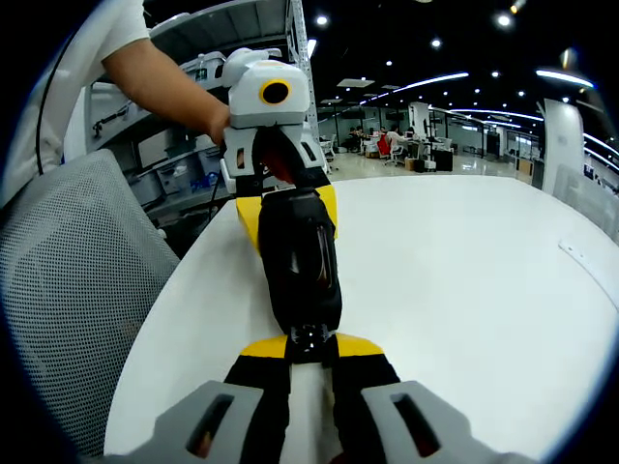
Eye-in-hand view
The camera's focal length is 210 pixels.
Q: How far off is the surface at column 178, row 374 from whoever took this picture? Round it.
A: 0.10 m
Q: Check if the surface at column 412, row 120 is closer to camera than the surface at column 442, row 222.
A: No
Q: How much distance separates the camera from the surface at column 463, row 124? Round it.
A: 4.20 m
